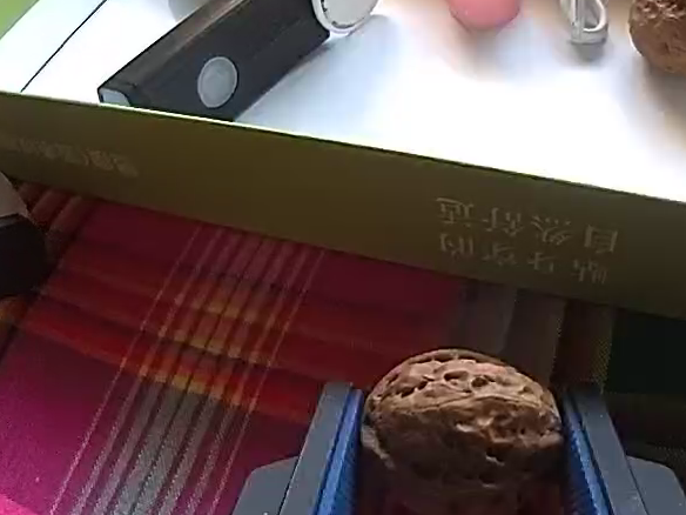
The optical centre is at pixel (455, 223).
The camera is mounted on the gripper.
Query: Give the 3D coordinates of the brown walnut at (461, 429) relative to the camera origin, in mm, with the axis convention x right, y down, z forward.
Result: (1, 30, 103)
